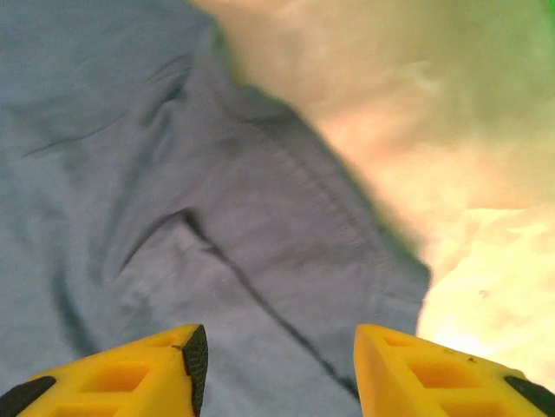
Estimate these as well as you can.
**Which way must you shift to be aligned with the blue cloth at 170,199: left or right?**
left

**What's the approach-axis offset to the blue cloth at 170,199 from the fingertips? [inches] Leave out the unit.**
3.3

